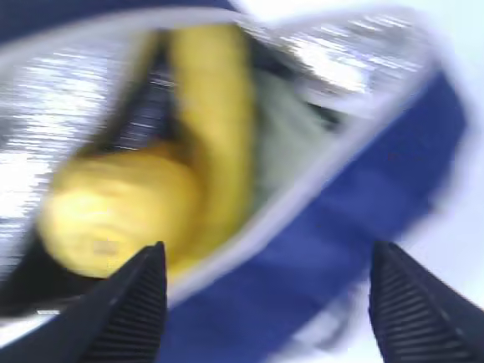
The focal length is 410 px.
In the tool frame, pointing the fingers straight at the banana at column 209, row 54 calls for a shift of 1.1 in to the left and 1.8 in up.
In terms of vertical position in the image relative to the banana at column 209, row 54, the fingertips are further down.
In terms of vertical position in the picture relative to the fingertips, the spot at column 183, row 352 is further down.
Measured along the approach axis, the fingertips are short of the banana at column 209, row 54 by 5.1 in.
